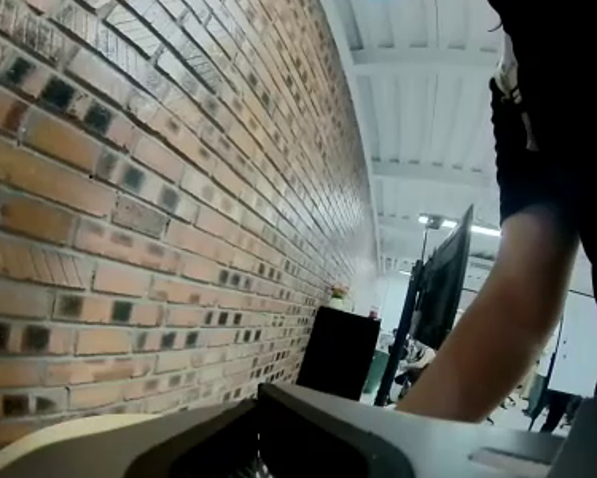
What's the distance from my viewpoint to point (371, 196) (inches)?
134.0 inches, roughly.
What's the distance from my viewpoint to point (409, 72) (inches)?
69.3 inches, roughly.
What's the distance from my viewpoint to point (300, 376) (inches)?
62.5 inches, roughly.
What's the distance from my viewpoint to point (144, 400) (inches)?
16.2 inches, roughly.
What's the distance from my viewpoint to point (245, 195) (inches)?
27.8 inches, roughly.
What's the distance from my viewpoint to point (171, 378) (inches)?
19.4 inches, roughly.
